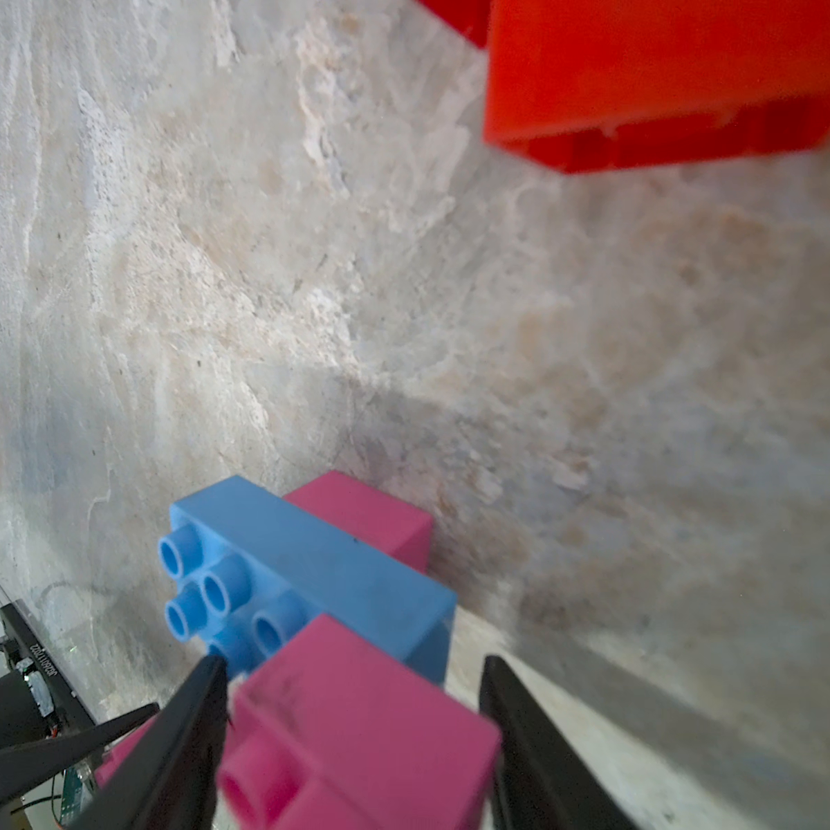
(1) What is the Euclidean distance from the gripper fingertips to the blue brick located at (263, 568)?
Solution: It's 3.1 cm.
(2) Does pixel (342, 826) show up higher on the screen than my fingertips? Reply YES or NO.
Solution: NO.
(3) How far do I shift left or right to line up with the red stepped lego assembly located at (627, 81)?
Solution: Around 2.4 cm right.
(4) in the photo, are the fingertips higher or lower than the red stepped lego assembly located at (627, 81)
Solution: The fingertips are lower in the photo.
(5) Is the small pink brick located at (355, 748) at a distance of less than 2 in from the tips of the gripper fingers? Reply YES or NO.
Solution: YES.
